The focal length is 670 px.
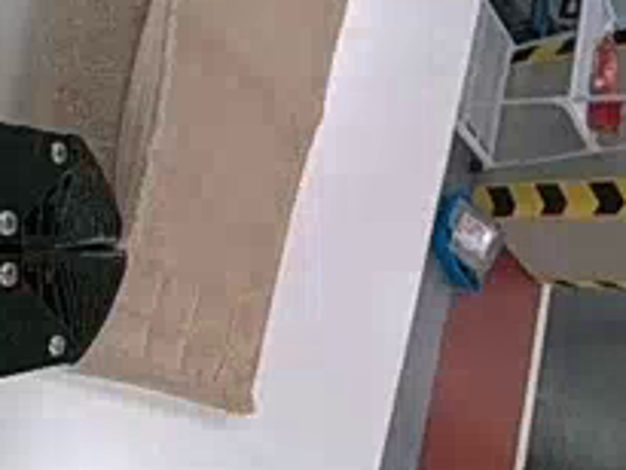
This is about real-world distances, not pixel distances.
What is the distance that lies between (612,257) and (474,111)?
0.796 metres

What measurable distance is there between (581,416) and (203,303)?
358.2 centimetres

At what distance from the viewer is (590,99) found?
189.3 cm

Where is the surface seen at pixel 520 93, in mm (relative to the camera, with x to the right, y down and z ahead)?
(796, -542, 2503)

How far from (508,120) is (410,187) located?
2037mm

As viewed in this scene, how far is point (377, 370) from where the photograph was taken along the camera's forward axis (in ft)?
1.791

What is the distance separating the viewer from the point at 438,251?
7.299ft

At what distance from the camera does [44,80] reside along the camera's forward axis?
332mm

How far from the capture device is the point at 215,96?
407 millimetres

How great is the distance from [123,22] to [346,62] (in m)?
0.201

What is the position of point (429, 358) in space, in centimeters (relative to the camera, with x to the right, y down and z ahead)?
(39.3, 41.7, 221.0)

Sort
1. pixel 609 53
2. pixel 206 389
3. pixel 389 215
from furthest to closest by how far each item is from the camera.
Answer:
pixel 609 53, pixel 389 215, pixel 206 389

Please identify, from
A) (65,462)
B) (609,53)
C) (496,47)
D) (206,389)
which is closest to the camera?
(65,462)

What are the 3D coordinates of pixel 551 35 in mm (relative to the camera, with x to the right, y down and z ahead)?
(959, -804, 2624)

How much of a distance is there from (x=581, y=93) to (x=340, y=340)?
178.3 cm

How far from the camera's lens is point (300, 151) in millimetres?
466

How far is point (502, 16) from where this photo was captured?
2672 mm

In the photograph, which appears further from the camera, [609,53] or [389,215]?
[609,53]

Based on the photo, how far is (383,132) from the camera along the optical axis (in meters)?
0.557

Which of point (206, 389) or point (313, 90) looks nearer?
point (206, 389)

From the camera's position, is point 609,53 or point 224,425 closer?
point 224,425

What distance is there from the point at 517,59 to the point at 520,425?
5.048 ft

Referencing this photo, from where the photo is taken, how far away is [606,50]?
6.855ft
